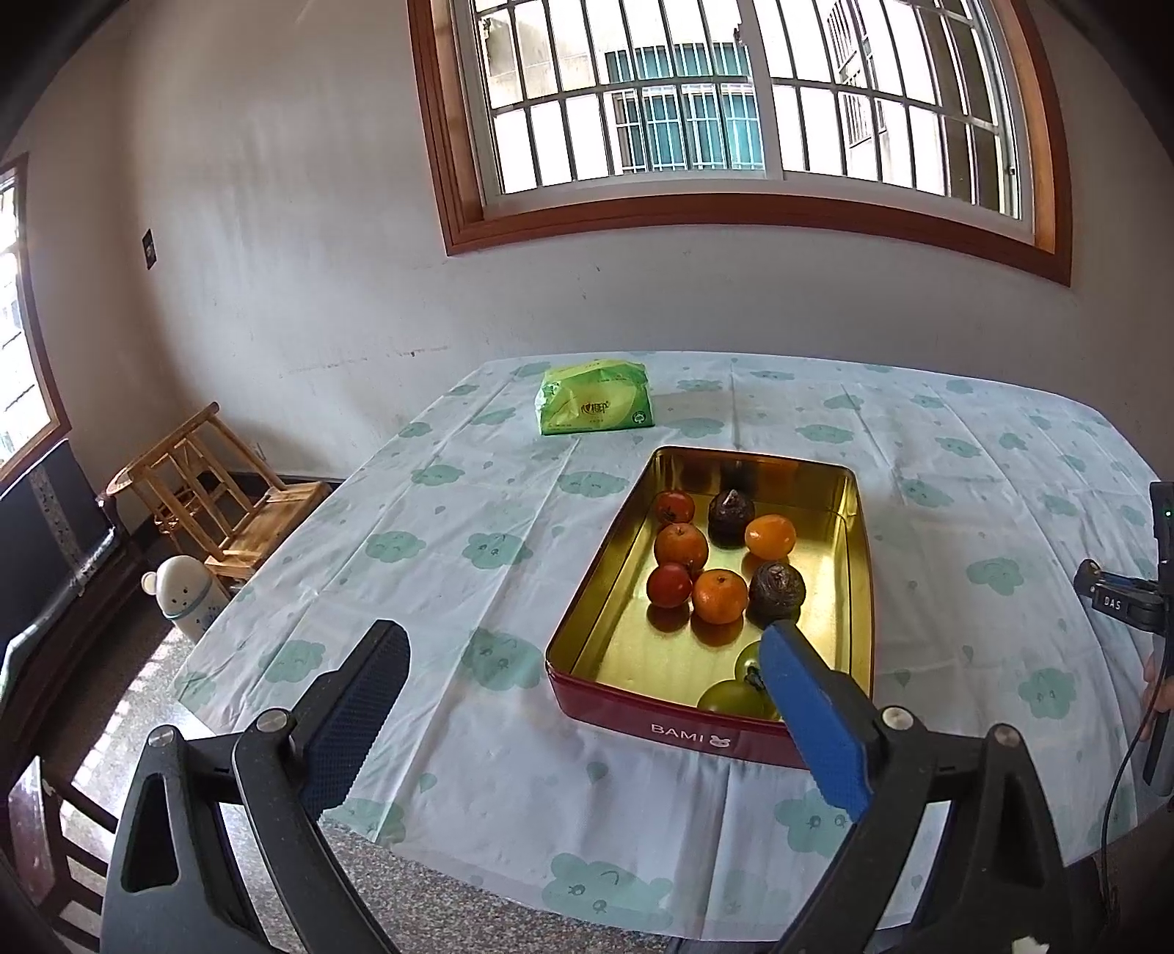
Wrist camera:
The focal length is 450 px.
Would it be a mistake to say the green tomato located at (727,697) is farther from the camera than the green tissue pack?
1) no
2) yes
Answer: 2
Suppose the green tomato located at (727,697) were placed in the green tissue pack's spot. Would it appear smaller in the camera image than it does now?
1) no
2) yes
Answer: 2
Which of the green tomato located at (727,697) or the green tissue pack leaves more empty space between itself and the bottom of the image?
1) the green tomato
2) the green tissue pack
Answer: 2
